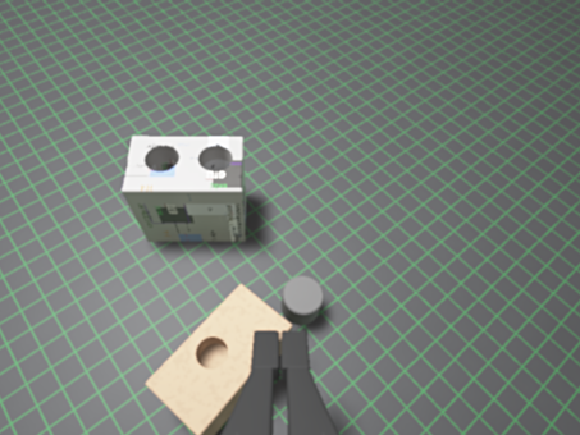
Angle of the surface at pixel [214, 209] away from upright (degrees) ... 0 deg
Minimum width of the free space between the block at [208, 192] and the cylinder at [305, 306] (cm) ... 4.5 cm
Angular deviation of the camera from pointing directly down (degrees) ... 33 deg
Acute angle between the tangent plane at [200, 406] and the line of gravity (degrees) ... 90 deg
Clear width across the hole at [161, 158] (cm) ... 1.9 cm
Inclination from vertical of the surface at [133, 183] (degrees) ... 89 deg
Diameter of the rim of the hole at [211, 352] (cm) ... 1.5 cm
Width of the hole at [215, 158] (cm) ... 1.9 cm
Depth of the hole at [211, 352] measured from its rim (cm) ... 1.3 cm
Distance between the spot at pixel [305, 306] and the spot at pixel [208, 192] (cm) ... 7.9 cm
